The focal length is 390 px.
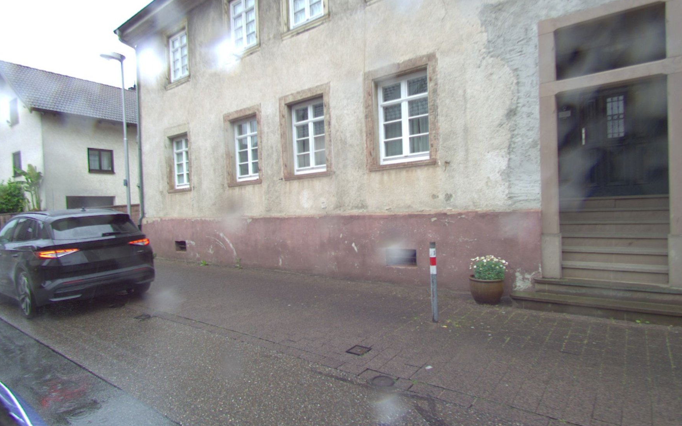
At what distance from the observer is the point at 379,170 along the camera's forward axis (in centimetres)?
679

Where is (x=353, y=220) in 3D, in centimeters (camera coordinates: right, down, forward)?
(22, 12, 709)

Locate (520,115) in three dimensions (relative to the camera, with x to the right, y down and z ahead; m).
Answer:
(2.46, -1.30, 5.42)

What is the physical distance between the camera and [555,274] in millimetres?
5202

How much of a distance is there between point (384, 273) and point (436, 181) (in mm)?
1771

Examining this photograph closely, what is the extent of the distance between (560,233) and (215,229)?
747 centimetres

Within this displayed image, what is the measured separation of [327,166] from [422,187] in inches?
79.9

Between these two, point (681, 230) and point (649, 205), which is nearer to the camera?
point (681, 230)

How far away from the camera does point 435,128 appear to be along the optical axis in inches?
241

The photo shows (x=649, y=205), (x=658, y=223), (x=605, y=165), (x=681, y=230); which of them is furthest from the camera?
(x=605, y=165)

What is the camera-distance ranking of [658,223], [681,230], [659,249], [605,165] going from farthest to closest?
[605,165]
[658,223]
[659,249]
[681,230]

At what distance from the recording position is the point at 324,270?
7.52 m

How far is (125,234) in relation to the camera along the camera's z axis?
18.3 feet

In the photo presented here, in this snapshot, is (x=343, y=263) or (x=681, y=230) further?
(x=343, y=263)

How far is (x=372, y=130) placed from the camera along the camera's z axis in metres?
6.90

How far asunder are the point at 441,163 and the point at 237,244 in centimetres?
521

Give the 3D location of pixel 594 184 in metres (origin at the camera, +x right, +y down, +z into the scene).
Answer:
(4.16, -0.46, 6.53)

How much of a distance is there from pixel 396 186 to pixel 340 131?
5.18 feet

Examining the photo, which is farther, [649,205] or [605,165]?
[605,165]

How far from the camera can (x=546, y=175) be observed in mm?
5272

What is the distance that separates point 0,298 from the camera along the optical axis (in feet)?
22.3

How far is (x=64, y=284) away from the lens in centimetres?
507

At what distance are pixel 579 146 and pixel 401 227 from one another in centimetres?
324
